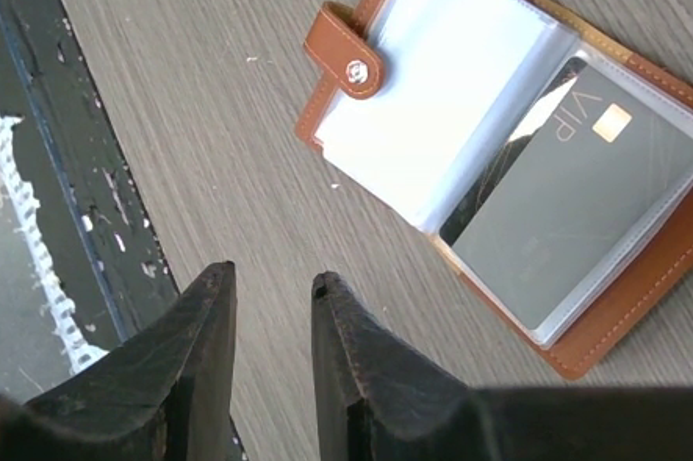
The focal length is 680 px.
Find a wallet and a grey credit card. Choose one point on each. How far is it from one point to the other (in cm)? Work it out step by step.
Wallet: at (571, 219), depth ≈ 23.5 cm
Grey credit card: at (607, 152), depth ≈ 22.6 cm
Difference in the image plane ≈ 2.4 cm
Depth difference = 23.5 - 22.6 = 0.9 cm
Straight-line distance = √(difference in the image plane² + depth difference²) = √(2.4² + 0.9²) = 2.6 cm
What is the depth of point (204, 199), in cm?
37.3
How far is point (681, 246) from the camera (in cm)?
21.7
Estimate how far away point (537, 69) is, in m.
0.242
